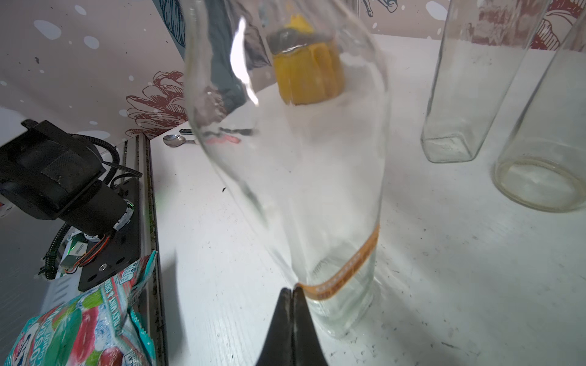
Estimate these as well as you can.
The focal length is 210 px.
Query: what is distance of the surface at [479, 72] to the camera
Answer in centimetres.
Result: around 19.3 centimetres
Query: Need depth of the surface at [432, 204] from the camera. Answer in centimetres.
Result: around 23.0 centimetres
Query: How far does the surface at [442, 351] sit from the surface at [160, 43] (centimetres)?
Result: around 69.6 centimetres
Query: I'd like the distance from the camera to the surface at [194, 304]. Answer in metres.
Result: around 0.223 metres
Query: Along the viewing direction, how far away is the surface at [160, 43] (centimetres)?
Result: around 49.6 centimetres
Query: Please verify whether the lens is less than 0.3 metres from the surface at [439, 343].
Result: yep
